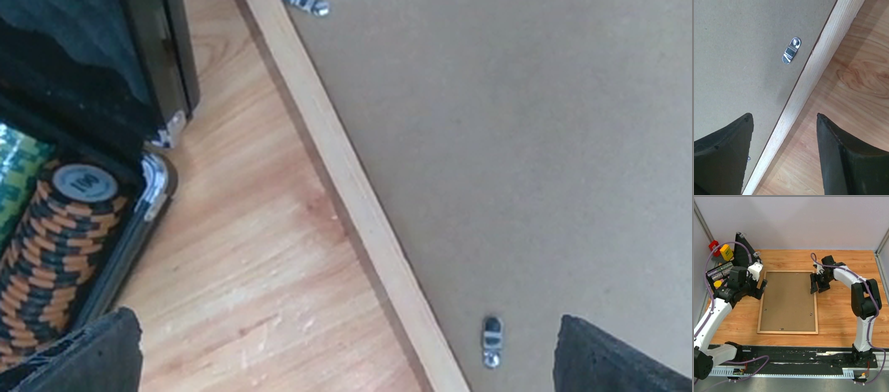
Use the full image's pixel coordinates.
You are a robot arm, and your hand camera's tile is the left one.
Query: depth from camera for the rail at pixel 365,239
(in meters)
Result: 0.338 m
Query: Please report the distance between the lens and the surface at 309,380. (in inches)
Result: 13.3 in
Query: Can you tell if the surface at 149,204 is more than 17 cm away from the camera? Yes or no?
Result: yes
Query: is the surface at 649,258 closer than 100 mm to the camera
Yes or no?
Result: no
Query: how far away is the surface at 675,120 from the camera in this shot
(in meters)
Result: 0.323 m
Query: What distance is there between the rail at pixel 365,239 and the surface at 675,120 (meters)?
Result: 0.149 m
